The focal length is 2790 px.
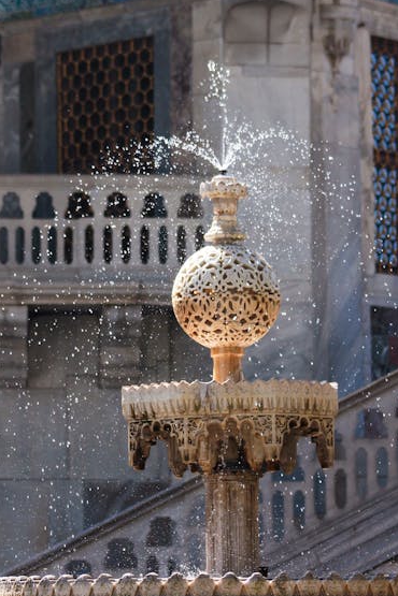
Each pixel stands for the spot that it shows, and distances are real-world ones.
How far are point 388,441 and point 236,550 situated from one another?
6.91 meters

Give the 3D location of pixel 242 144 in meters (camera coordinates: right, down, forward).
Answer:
(0.33, -1.15, 20.84)

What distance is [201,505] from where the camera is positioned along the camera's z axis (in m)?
18.0

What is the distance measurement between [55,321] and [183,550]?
3701 millimetres

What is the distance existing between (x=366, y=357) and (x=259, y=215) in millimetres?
1365

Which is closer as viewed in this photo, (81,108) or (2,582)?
(2,582)

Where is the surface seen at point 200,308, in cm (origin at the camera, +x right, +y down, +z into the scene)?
(1, 4, 1112)

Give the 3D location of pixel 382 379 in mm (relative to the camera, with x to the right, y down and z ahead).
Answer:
(1196, 533, 18183)

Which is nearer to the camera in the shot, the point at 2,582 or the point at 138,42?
the point at 2,582

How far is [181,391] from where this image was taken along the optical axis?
10.9 m

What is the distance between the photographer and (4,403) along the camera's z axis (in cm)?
2102

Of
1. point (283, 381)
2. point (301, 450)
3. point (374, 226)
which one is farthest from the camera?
point (374, 226)

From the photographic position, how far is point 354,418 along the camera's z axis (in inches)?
712

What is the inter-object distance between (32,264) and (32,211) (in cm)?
46

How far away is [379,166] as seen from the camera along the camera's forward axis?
855 inches

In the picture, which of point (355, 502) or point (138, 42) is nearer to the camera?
point (355, 502)

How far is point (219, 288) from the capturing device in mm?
11086

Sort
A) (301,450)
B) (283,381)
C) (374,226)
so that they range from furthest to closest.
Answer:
(374,226) → (301,450) → (283,381)

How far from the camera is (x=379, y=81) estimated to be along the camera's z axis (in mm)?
21756

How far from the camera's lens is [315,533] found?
58.7 feet

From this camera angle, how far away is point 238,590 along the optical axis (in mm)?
10533

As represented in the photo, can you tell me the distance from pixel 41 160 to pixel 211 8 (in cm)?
198

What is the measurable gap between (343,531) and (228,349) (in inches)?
263
